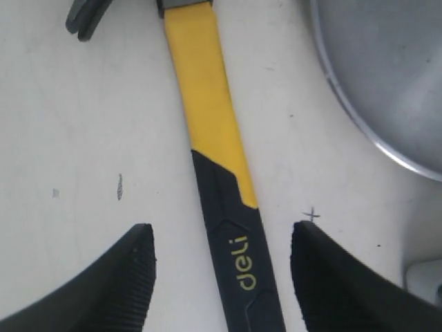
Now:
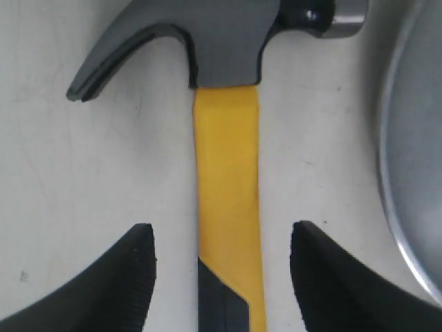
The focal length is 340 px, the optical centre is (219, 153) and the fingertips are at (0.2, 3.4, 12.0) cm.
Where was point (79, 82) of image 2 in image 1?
[75, 11]
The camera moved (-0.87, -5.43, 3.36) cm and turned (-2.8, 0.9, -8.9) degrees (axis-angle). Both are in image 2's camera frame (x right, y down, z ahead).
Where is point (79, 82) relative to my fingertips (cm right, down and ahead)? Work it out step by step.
Match in image 1: (75, 11)
Lens distortion: small
Corrected for the turn = (75, 11) rotated by (2.8, -0.9, 8.9) degrees = (91, -32)
Shift in y = -32 − 82 = -114 px
Pixels from centre = -32 − 153 = -185 px
Depth = (focal length × move down − pixels from centre × move ahead) ÷ shift = (340 × (-5.43) − (-185) × 3.36) ÷ (-114) = (-1846.2 − (-621.6)) ÷ (-114) = -1224.6 ÷ (-114) = 10.7 cm
Right of the camera = (x − centre x) × depth ÷ focal length = (79 − 219) × 10.7 ÷ 340 = -4.4 cm
Down from the camera = (y − centre y) × depth ÷ focal length = (82 − 153) × 10.7 ÷ 340 = -2.2 cm
From the fingertips = (right, down, depth) − fingertips = (-4.4, -2.2, 10.7) − (0.2, 3.4, 12.0) = (-4.6, -5.6, -1.3) cm
Between the fingers? no
